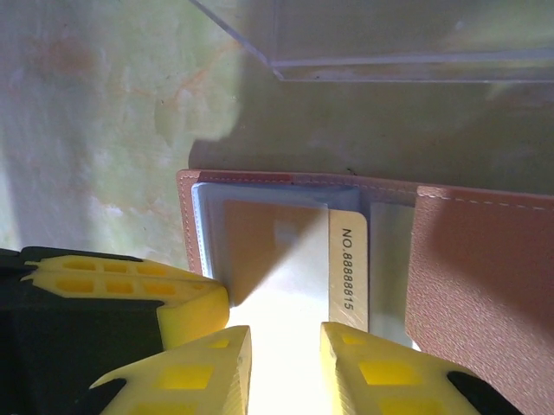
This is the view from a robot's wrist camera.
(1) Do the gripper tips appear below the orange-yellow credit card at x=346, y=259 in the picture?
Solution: Yes.
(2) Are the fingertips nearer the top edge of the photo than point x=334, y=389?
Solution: Yes.
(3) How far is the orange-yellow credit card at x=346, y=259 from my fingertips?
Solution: Distance is 1.1in.
